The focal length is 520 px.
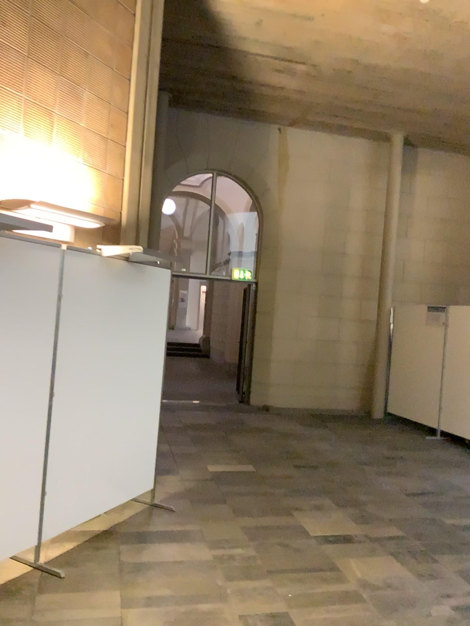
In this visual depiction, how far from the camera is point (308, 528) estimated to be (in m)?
3.89

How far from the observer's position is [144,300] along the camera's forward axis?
3.91 meters

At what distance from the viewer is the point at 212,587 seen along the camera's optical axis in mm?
3012

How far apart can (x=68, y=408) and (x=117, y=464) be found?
0.76 meters

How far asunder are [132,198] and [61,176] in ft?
2.43

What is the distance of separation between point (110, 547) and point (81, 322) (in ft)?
4.88

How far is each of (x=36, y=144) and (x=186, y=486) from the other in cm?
300

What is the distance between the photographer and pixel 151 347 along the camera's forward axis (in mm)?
4008

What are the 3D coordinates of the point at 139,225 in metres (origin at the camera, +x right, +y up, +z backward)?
(-0.76, 0.65, -4.16)

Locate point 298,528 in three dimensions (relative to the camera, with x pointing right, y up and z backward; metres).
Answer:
(0.48, -1.66, -3.88)

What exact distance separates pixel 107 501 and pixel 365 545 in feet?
6.10

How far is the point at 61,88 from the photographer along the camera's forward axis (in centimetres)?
338

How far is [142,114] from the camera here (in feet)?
13.2

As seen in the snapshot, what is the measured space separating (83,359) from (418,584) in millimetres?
2543

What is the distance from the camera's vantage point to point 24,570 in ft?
9.98

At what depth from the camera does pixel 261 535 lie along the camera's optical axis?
3.71 m

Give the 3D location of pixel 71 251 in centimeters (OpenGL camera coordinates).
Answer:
(-102, 34, -324)

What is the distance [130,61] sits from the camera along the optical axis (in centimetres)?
397
